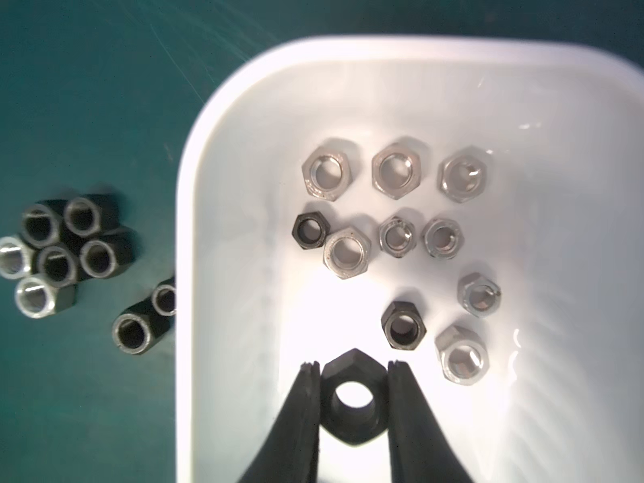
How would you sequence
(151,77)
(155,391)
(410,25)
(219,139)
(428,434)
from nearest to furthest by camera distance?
(428,434)
(219,139)
(410,25)
(151,77)
(155,391)

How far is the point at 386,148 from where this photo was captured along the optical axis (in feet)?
0.441

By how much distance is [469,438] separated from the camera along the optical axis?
0.155 m

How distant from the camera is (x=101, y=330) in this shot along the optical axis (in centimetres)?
18.0

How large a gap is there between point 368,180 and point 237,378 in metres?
0.113

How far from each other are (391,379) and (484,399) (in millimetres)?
110

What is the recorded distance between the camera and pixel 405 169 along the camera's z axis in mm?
138

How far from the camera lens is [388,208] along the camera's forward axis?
14.4 centimetres

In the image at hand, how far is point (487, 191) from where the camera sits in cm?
13.7

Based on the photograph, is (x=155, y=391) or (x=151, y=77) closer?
(x=151, y=77)

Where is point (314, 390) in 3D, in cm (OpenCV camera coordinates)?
(-0.2, 4.1, 8.2)

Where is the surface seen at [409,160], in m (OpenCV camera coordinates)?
(0.045, -0.038, 0.134)

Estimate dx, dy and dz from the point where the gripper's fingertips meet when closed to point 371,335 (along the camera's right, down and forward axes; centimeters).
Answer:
(2.1, 0.1, 5.9)

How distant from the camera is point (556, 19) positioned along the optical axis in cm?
12.8

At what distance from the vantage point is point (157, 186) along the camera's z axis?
0.165 m

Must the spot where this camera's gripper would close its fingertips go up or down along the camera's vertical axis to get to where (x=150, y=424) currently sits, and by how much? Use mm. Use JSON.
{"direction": "down", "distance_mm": 59}

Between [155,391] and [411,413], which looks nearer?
[411,413]

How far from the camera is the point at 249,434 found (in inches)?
5.98

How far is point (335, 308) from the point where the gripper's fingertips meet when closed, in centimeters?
6.0

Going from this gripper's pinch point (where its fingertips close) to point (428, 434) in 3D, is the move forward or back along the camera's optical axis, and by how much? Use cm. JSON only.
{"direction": "back", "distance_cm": 3.3}

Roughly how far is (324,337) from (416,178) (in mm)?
96

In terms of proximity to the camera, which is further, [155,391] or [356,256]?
[155,391]

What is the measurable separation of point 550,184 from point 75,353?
0.939 feet

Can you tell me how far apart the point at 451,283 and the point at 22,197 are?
0.258 meters

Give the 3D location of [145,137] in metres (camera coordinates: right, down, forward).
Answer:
(-0.101, -0.056, 0.163)

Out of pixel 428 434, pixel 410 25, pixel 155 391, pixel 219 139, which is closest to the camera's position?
pixel 428 434
